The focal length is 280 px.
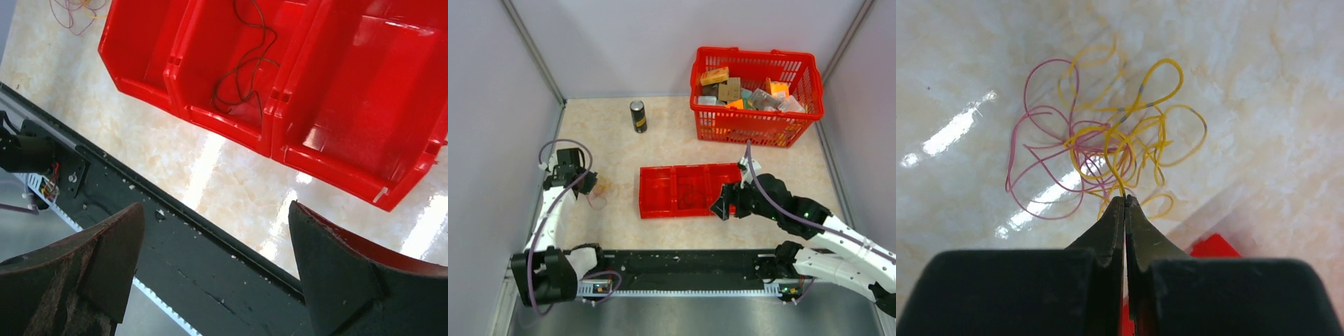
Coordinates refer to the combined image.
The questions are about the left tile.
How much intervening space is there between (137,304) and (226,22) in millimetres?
398

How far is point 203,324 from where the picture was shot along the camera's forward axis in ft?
1.14

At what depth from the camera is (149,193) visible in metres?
0.40

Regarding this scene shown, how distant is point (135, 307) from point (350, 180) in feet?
1.15

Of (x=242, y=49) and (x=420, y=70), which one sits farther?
(x=242, y=49)

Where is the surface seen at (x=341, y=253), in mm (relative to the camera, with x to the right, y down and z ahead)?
(37, 26, 86)

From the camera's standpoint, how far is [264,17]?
1.040ft

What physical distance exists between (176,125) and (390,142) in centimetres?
25.5

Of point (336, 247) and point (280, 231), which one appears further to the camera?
point (280, 231)

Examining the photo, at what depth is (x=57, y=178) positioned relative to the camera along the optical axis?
0.47 m

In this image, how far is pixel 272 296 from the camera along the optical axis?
314 millimetres

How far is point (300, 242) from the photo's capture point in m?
0.13

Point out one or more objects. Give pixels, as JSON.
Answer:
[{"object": "thin dark cable", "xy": [241, 70]}]

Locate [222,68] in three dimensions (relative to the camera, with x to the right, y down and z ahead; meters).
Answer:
(-0.002, -0.124, 0.334)

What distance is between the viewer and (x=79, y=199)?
0.45 metres

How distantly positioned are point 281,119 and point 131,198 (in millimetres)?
270

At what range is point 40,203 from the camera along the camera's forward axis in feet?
1.66

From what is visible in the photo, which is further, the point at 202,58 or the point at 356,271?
the point at 202,58
